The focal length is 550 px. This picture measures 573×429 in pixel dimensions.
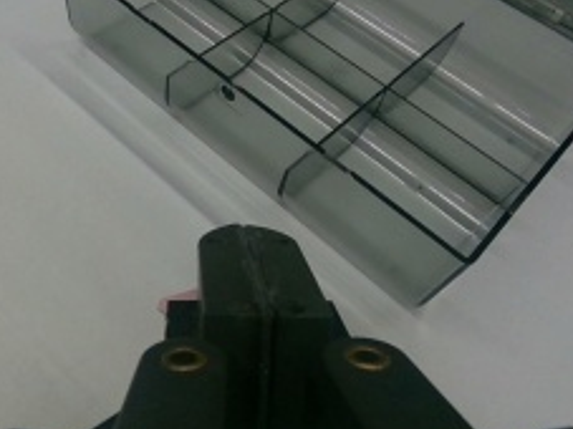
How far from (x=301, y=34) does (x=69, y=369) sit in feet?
0.596

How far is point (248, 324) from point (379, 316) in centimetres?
12.2

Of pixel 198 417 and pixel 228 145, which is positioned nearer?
pixel 198 417

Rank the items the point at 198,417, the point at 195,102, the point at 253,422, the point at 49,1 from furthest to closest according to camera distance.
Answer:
the point at 49,1 > the point at 195,102 > the point at 253,422 > the point at 198,417

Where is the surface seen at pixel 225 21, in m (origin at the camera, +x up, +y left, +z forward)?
(0.087, 0.028, 0.251)

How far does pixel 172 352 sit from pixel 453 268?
4.33 inches

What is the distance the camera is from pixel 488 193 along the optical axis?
0.221m

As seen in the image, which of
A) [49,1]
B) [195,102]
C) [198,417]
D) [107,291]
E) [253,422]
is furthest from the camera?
[49,1]

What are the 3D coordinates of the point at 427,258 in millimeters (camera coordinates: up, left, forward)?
(-13, -41, 172)

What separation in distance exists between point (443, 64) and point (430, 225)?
0.310 ft

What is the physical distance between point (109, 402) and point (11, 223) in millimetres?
74

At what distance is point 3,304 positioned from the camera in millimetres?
166

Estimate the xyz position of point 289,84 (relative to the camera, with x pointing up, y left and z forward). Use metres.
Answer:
(0.055, 0.000, 0.241)

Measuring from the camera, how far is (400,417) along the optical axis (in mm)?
62

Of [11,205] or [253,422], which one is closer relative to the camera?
[253,422]

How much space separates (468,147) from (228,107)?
103mm

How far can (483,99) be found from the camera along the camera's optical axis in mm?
261

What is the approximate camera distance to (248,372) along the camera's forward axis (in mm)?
80

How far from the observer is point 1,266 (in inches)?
6.79

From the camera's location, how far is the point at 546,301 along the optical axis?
21.2 centimetres

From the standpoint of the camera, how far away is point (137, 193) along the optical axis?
0.655 ft

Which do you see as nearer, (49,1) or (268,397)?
(268,397)

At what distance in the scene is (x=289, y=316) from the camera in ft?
0.254
